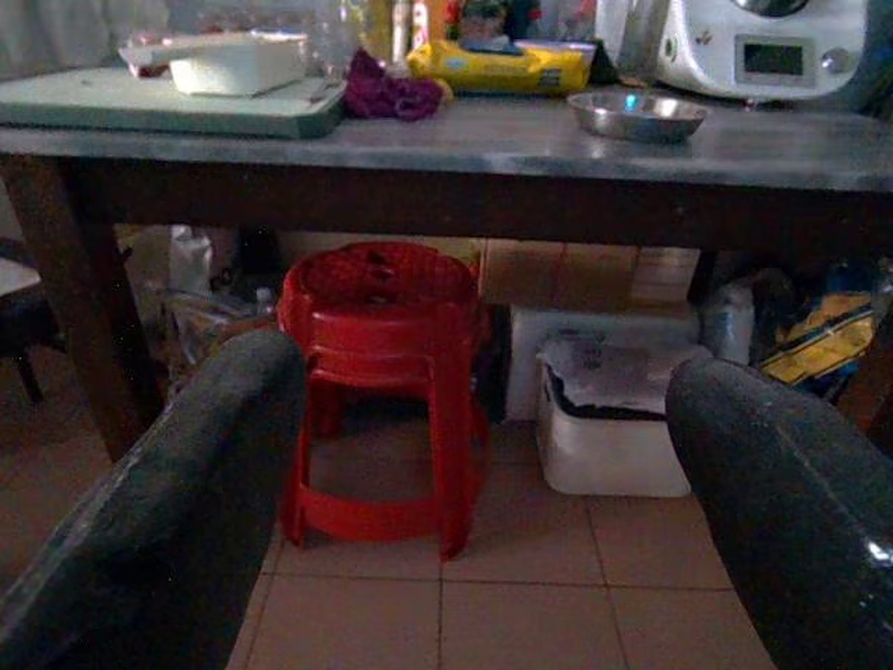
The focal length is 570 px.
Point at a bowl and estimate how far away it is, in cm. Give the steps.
Location: (624, 115)
Edge pixels: (572, 107), (700, 125)
Size in the image = sqrt((700 - 572)^2 + (125 - 107)^2) = 129 px
Physical size ≈ 13.4 cm
Depth = focal length * physical size / size in the image = 570 * 13.4 / 129 = 59.2 cm
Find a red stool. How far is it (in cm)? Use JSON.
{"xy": [385, 317], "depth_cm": 77.8}
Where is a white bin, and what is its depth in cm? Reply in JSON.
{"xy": [590, 457], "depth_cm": 104.0}
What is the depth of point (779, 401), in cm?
7.7
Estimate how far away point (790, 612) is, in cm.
6.9
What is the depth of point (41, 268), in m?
0.633
